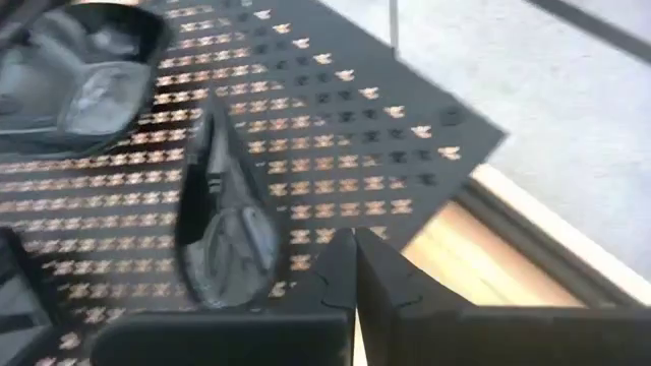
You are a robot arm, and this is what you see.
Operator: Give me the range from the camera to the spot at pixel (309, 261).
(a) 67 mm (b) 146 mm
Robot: b
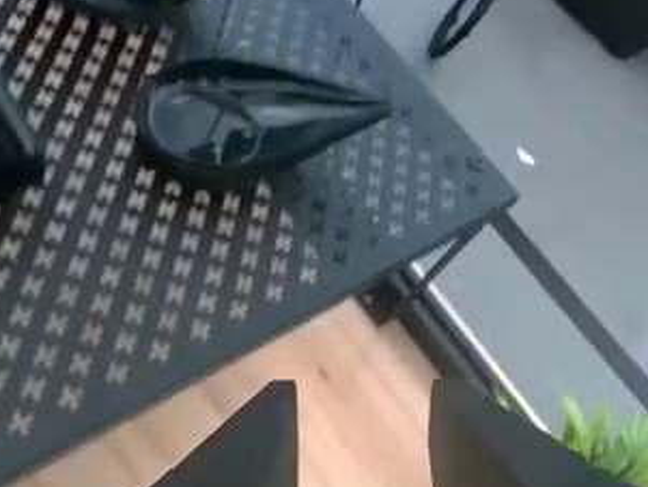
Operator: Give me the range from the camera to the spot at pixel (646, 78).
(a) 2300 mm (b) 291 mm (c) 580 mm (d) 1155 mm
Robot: a
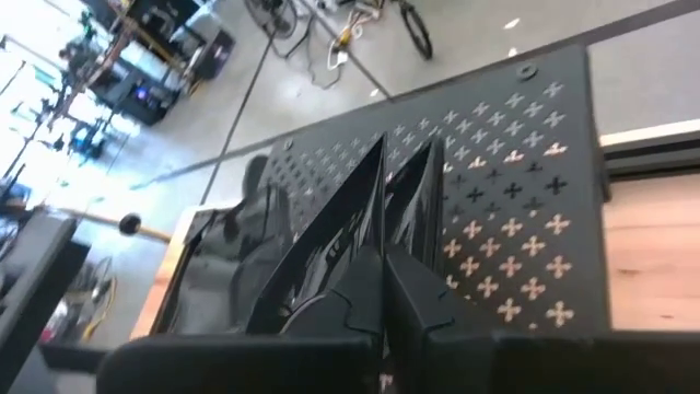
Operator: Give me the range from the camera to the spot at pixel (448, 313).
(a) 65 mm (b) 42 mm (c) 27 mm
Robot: a
